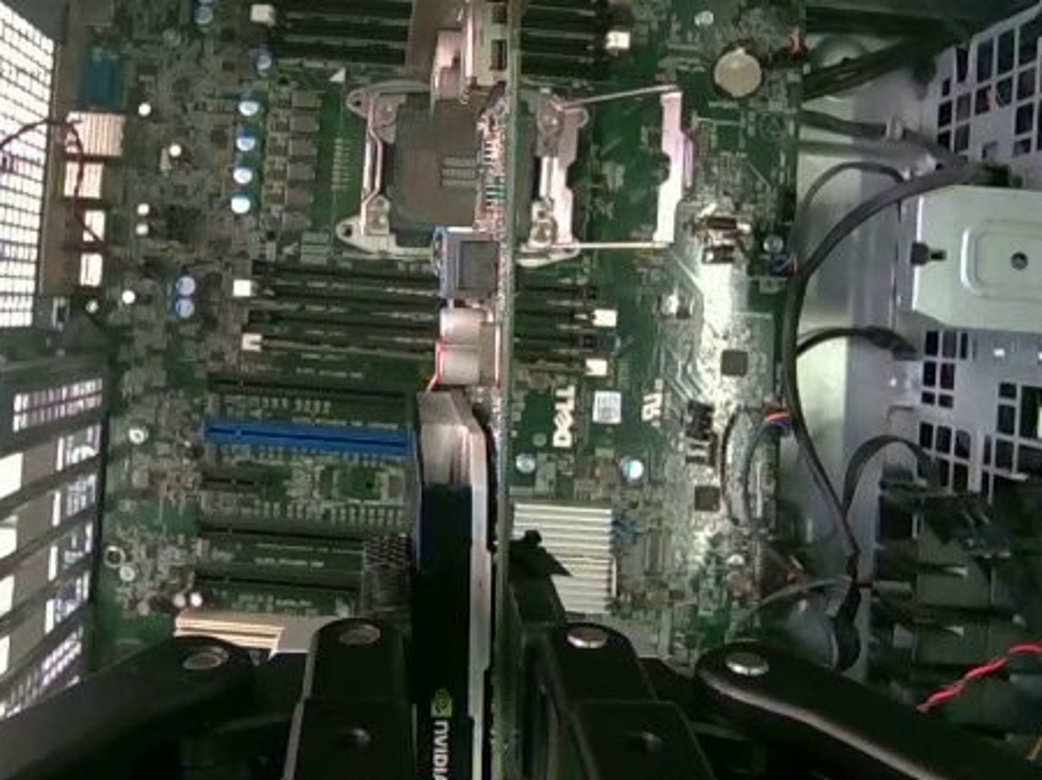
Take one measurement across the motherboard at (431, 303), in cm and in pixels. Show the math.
Physical span ≈ 29.0 cm
Edge pixels: (84, 303), (776, 303)
Apparent span = 776 - 84 = 692 px
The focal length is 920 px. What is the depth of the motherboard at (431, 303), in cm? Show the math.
Depth = focal length · physical span / apparent span = 920 · 29.0 / 692 = 38.6 cm
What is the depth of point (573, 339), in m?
0.383
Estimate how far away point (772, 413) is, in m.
0.383
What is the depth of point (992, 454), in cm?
34.1
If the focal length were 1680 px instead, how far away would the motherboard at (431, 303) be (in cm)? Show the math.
Depth = focal length · physical span / apparent span = 1680 · 29.0 / 692 = 70.4 cm
